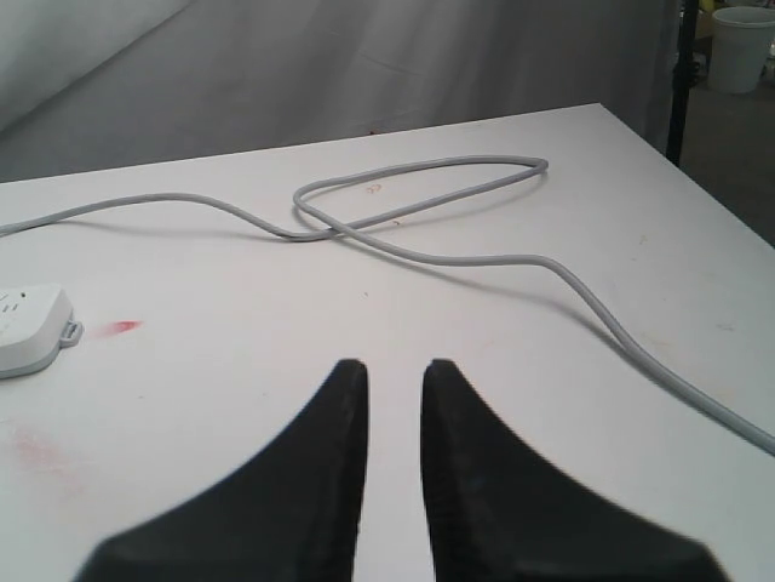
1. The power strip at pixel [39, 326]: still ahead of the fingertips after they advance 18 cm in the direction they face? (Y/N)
Y
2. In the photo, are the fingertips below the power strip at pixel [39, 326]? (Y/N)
Y
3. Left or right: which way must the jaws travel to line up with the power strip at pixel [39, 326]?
Left
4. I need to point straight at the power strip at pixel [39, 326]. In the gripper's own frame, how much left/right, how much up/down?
Left 22.2 cm and down 9.9 cm
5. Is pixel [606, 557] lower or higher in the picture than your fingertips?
Lower
